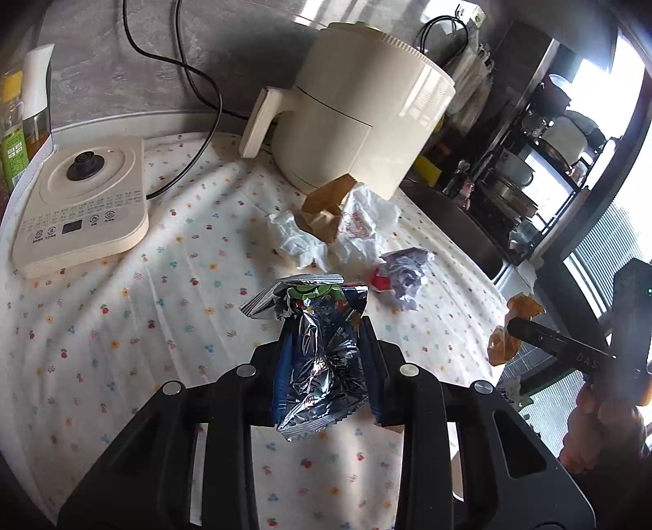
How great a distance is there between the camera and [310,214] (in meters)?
0.291

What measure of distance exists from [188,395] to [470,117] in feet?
2.906

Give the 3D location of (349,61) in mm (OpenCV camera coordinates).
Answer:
(28, -234, 225)

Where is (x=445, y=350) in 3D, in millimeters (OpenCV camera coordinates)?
(144, 107, 262)

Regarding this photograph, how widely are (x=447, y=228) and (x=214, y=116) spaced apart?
685 millimetres

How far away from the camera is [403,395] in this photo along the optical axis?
0.067 metres

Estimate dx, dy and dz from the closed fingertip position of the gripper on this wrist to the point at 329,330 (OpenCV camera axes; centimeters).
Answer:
(0.2, -0.3, -1.8)

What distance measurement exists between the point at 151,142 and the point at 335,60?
0.290 metres

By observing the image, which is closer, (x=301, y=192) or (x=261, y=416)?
(x=261, y=416)

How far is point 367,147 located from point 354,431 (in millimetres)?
311

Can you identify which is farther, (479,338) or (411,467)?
(479,338)

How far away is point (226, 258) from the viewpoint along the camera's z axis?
232mm

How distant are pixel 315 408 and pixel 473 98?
85.1cm

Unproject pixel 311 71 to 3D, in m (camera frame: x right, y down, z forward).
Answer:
(-0.020, -0.260, 0.271)

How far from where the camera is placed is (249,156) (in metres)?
0.328

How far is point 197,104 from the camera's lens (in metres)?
0.323

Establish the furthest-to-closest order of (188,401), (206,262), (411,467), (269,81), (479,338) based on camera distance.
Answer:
1. (269,81)
2. (479,338)
3. (206,262)
4. (188,401)
5. (411,467)

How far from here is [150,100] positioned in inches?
10.44

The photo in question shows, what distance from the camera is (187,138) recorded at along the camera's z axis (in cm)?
31.6

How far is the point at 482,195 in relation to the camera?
2.150ft

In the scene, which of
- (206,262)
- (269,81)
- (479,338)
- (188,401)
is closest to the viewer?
(188,401)

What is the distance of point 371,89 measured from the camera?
239 mm

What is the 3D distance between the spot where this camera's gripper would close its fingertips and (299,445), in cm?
10.1

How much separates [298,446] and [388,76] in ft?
1.214

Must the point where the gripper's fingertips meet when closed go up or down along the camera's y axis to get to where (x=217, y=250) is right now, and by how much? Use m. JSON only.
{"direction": "up", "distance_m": 0.046}

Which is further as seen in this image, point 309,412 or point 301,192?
point 301,192

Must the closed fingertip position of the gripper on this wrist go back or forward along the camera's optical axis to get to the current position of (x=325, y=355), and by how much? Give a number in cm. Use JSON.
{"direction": "back", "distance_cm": 2.6}
